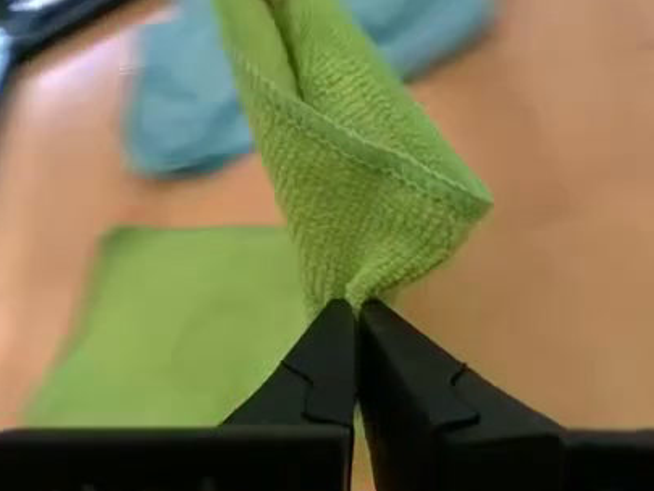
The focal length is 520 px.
Could you check which is nearer to the camera, point (163, 333) or point (441, 247)?
=> Point (441, 247).
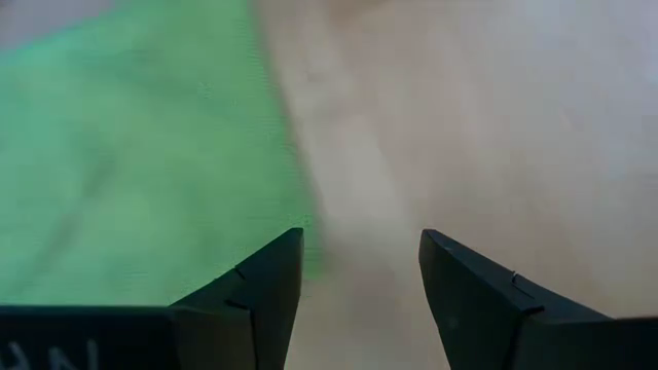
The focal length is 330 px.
Could you check which is nearer to the camera, point (349, 292) or point (191, 36)?
=> Point (349, 292).
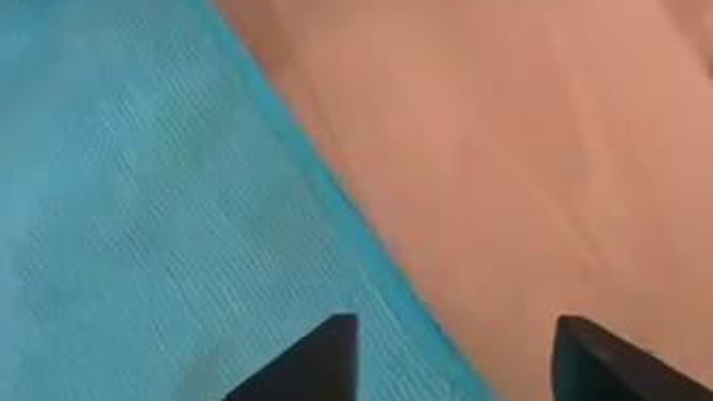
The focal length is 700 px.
Could you check which is nearer to the camera, point (243, 395) or point (180, 101)?
=> Point (243, 395).
